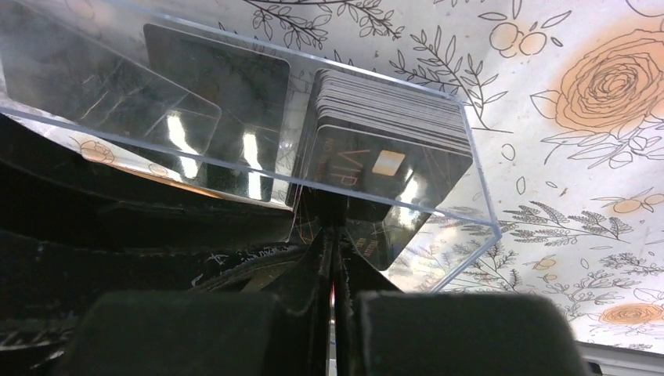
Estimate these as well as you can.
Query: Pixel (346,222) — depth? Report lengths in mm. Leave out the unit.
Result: 144
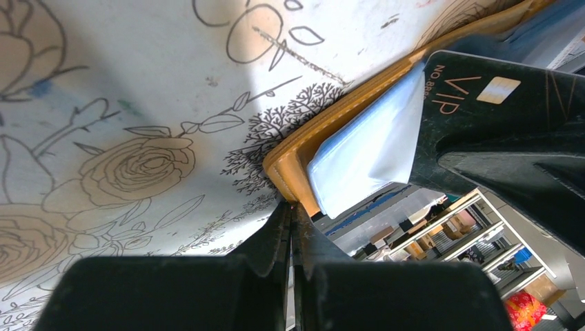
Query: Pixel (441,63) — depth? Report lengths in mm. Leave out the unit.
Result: 96
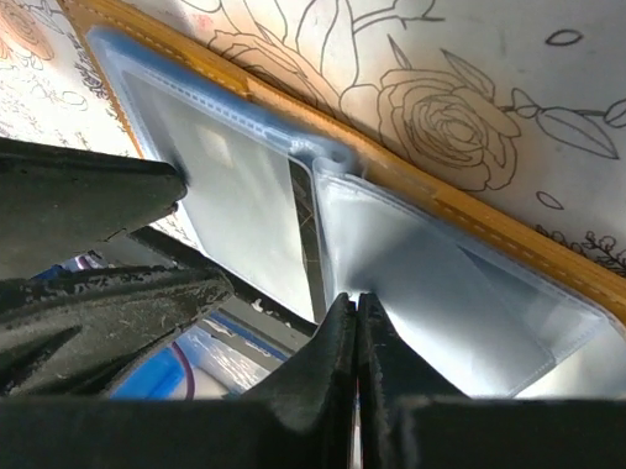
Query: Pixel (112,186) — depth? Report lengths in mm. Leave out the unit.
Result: 143
